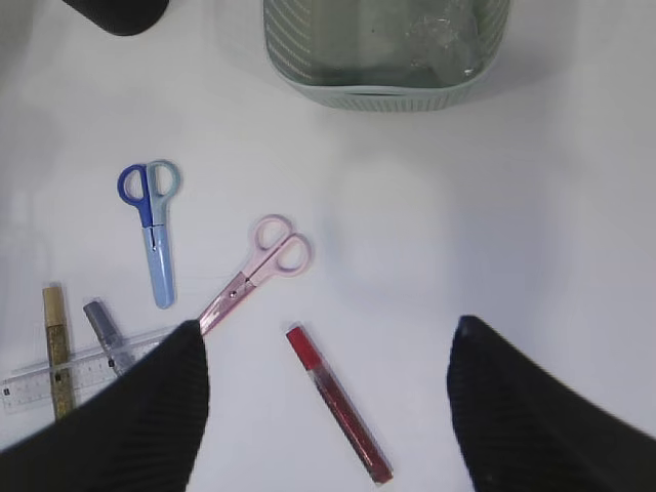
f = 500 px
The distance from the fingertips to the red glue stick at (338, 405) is 28 centimetres.
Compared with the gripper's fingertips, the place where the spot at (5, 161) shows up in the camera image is higher.
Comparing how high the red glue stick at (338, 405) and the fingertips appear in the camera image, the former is lower.
